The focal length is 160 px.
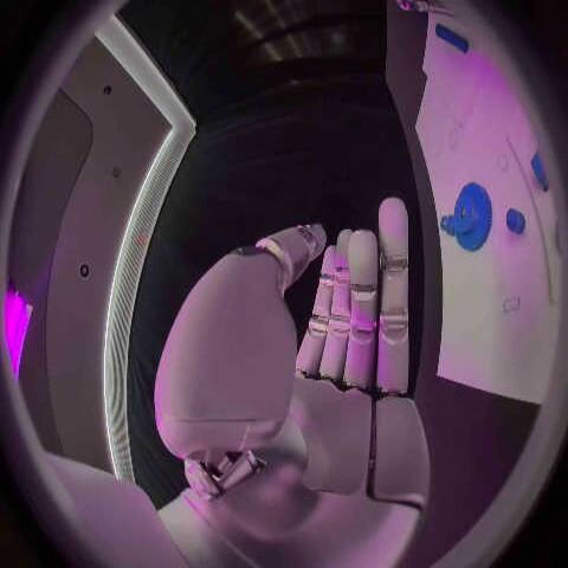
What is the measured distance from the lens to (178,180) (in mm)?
1034

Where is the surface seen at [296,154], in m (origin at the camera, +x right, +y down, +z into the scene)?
(0.048, -0.517, 0.701)

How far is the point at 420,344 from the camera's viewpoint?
23.7 cm

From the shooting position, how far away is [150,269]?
3.230 feet

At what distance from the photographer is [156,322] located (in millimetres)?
879

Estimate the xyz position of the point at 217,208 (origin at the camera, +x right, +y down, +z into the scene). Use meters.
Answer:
(-0.385, -0.340, 0.813)

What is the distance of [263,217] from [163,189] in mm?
1053

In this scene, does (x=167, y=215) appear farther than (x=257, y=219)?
Yes

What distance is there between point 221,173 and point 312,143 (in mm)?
553

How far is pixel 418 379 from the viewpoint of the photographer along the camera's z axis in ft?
0.728

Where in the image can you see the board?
[490,320]

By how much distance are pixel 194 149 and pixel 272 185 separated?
0.932 metres

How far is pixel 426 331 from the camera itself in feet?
0.750

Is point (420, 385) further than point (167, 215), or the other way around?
point (167, 215)

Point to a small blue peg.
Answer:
[515, 219]

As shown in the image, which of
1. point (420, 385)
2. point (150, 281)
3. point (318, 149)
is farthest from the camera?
point (150, 281)

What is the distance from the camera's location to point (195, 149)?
1030 mm

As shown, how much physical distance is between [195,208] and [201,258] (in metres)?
0.306

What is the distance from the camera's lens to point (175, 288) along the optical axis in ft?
2.774
